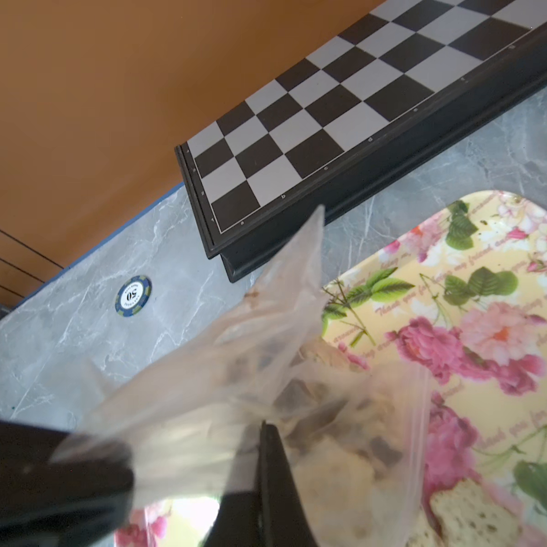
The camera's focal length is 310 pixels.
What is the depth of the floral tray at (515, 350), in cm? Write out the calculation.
Real size ≈ 14.8 cm
Edges: (515, 195), (515, 514)
Apparent size = 514 - 195 = 319 px
Distance from the camera = focal length * real size / apparent size = 310 * 14.8 / 319 = 14.4 cm
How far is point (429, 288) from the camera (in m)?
0.184
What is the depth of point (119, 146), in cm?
36.5
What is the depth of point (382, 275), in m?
0.198
